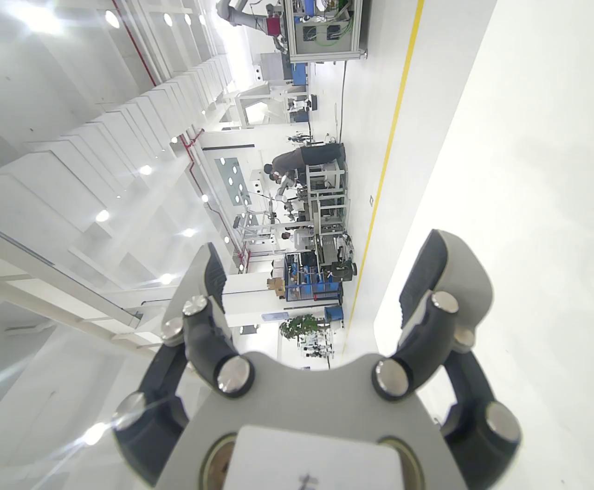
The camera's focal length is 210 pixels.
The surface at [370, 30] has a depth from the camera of 212 cm.
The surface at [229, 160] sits 598 cm from the camera.
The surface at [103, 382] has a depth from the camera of 381 cm.
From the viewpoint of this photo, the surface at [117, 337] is 398 cm away.
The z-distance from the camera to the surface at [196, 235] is 527 cm.
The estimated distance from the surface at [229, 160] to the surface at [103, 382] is 547 cm.
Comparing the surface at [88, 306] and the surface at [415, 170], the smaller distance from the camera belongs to the surface at [415, 170].
